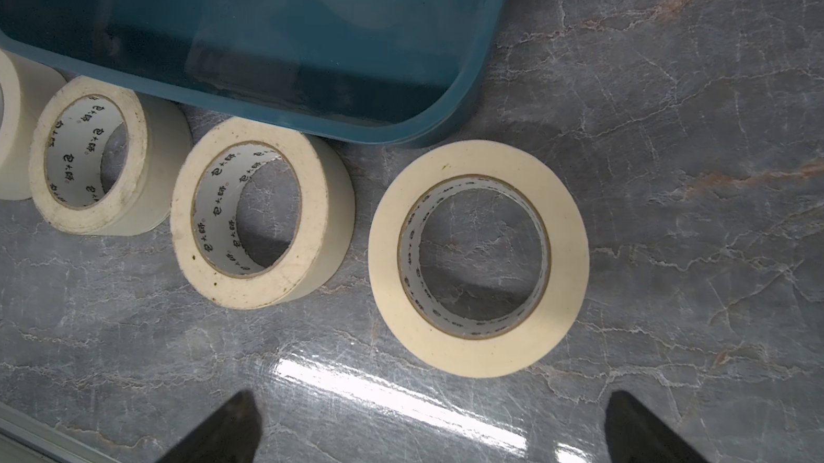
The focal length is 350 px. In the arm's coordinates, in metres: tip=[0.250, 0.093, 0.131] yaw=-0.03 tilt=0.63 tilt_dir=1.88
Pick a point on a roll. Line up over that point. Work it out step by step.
Roll: at (468, 347)
Going straight down, the gripper lands at: (469, 341)
Gap right in the image ≈ -0.001 m
Gap up in the image ≈ -0.003 m
Image right, in the arm's axes = (cos(yaw), sin(yaw)) = (cos(-0.03), sin(-0.03)) = (1.000, -0.030)
Image up, in the arm's axes = (-sin(yaw), cos(yaw)) = (0.030, 1.000)
Move = gap right × image right + gap up × image up = -0.001 × (1.000, -0.030) + (-0.003) × (0.030, 1.000) = (-0.001, -0.003) m
Goal = tip + move = (0.250, 0.093) + (-0.001, -0.003) = (0.249, 0.090) m
Length of the move = √((-0.001)² + (-0.003)²) = 0.003 m
Lined up before moving (within 0.02 m)? 0.003 < 0.02, so yes
